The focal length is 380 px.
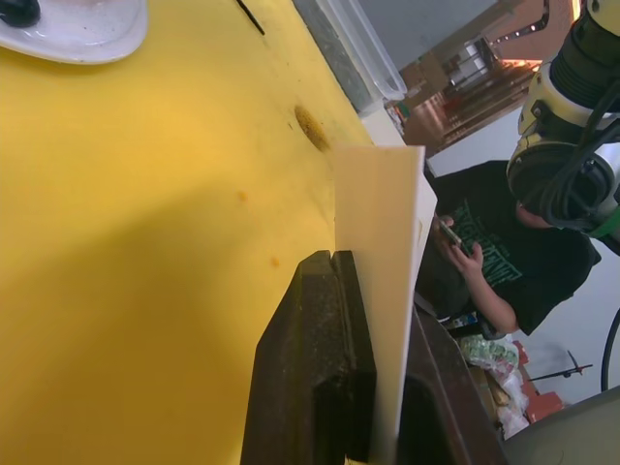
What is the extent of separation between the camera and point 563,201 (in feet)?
0.902

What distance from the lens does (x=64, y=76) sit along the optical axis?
13.4 centimetres

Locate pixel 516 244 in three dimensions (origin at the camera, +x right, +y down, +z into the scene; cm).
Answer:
(54.5, 2.5, 102.4)

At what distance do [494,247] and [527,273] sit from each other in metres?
0.106

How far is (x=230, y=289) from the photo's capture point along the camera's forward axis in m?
0.153

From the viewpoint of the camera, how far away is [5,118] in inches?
4.37

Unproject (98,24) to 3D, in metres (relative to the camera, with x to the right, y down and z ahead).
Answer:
(-0.079, -0.078, 0.140)

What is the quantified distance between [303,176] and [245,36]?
0.112 m

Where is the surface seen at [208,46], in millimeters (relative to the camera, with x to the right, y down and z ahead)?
(-60, -109, 219)

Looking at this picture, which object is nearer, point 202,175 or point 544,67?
point 202,175

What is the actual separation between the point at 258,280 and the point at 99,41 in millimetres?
110

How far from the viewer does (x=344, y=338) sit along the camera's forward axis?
0.062m

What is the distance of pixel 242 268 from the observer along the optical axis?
0.537 ft

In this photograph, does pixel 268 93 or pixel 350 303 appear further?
pixel 268 93

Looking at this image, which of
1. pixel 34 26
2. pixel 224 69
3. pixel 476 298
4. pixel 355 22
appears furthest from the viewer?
pixel 476 298

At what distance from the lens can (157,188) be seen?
0.144m

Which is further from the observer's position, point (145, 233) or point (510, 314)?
point (510, 314)

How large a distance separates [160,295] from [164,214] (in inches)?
1.26

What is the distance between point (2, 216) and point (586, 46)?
28.2cm

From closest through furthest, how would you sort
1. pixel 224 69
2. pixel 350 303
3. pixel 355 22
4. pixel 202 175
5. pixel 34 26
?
1. pixel 350 303
2. pixel 34 26
3. pixel 202 175
4. pixel 224 69
5. pixel 355 22

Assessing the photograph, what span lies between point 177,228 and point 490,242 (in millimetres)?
1045

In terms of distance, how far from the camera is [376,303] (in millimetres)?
62

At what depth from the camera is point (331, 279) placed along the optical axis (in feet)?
0.240
